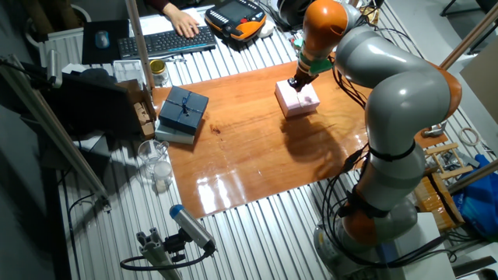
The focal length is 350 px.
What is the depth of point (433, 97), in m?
0.742
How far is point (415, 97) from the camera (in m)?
0.735
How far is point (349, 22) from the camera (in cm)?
103.5
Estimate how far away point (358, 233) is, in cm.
96.3
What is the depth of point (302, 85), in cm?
137.5
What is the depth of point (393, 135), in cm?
77.4
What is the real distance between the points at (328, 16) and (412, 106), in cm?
39.2
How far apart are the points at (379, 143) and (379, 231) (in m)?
0.275
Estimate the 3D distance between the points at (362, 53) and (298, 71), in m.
0.409
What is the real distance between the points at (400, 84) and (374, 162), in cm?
22.0
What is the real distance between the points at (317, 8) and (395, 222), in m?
0.630
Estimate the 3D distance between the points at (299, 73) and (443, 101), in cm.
59.3
